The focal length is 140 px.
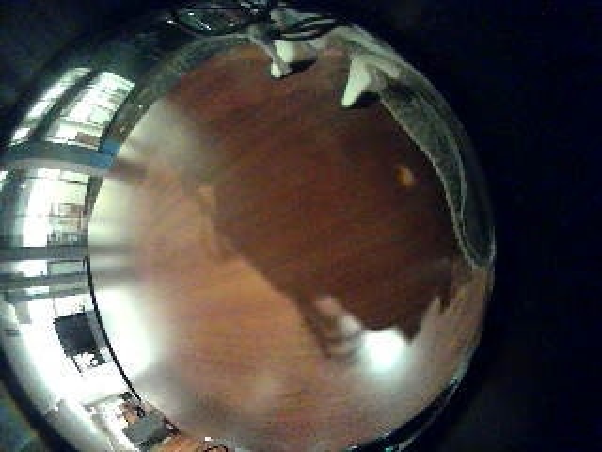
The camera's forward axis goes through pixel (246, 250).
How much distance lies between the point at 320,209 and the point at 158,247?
0.389ft

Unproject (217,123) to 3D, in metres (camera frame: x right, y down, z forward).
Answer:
(-0.021, -0.097, 0.082)

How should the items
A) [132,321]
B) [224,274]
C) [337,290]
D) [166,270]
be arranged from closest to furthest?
[337,290]
[224,274]
[166,270]
[132,321]

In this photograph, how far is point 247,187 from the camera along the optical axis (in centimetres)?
7.3

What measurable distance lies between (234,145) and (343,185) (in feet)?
0.22

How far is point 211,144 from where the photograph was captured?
84 mm

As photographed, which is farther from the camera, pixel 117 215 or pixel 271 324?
pixel 117 215

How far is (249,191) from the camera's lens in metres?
0.07

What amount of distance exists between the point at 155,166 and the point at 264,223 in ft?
0.43

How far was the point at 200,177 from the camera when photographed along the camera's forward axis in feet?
0.29

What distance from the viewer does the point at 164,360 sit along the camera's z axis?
0.386ft

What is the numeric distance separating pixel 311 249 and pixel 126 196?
0.21 m

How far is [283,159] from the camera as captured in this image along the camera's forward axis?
0.07 meters

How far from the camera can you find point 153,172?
0.12m

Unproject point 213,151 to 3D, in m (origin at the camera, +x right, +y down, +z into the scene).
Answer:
(-0.022, -0.068, 0.083)

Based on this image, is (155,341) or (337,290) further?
(155,341)

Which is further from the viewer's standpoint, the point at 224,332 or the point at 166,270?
the point at 166,270

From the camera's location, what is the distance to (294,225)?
64 mm

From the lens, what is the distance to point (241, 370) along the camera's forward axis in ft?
0.25

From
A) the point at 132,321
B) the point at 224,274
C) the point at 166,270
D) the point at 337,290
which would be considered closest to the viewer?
the point at 337,290

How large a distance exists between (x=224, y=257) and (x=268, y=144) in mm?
70

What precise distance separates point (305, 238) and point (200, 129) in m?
0.12

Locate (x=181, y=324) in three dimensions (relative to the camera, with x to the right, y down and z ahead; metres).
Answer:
(-0.051, 0.059, 0.098)
